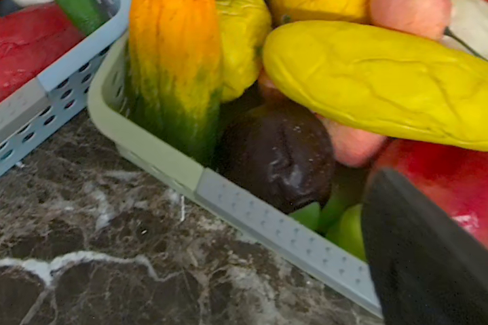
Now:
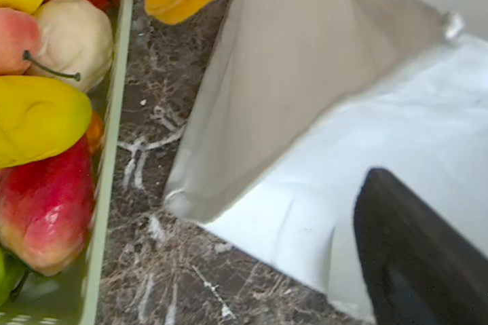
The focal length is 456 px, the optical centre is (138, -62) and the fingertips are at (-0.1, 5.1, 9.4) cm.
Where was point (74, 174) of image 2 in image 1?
out of view
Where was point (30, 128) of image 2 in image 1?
[479, 105]
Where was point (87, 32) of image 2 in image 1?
out of view
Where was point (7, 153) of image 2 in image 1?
[446, 123]
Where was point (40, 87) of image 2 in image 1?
[484, 67]
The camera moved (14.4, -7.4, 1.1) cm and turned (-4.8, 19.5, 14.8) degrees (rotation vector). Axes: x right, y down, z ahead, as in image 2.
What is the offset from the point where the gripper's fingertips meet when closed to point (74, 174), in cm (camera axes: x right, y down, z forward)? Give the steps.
Match in image 1: out of view, so can't triangulate
Depth by eye: about 26.2 cm
Right of the camera: about -3.6 cm
Down from the camera: about 12.6 cm
Offset = (right, down, depth) - fingertips = (-3.6, 12.6, 26.2) - (-0.1, 5.1, 9.4) = (-3.5, 7.5, 16.8) cm
Between the fingers? no
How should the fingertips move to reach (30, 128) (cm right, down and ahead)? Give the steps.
Match in image 1: (479, 105)
Lens distortion: small
Without the rotation = (479, 105) rotated by (4.8, -19.5, -14.8) degrees = (297, -18)
Shift in x = 297 - 30 = 267 px
Pixels from centre = 297 - 138 = 159 px
Depth = (focal length * move right - pixels from centre * move ahead) / shift = (456 * 14.4 - 159 * 1.1) / 267 = (6566.4 - 174.9) / 267 = 6391.5 / 267 = 23.9 cm
Right of the camera: about -5.7 cm
Down from the camera: about 9.3 cm
Offset = (right, down, depth) - fingertips = (-5.7, 9.3, 23.9) - (-0.1, 5.1, 9.4) = (-5.6, 4.2, 14.5) cm
Between the fingers? no
